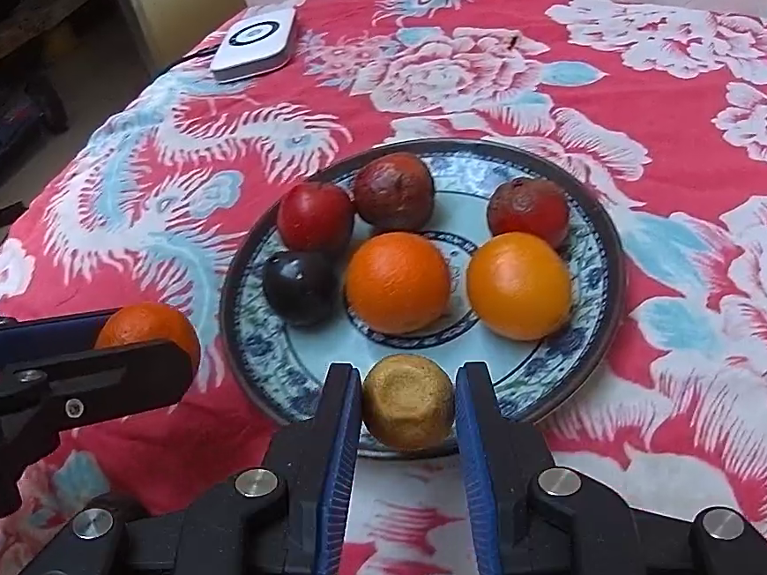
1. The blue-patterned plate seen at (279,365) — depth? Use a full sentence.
The blue-patterned plate seen at (279,365) has a depth from the camera of 18.3 cm.
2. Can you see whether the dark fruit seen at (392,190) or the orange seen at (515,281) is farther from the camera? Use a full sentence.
Comparing the dark fruit seen at (392,190) with the orange seen at (515,281), the object at greater depth is the dark fruit.
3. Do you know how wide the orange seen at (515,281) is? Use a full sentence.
To grasp the orange seen at (515,281), the gripper must open about 3.1 cm.
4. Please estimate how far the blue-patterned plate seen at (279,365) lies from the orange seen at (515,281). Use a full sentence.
The vector from the blue-patterned plate seen at (279,365) to the orange seen at (515,281) has a length of 8.6 cm.
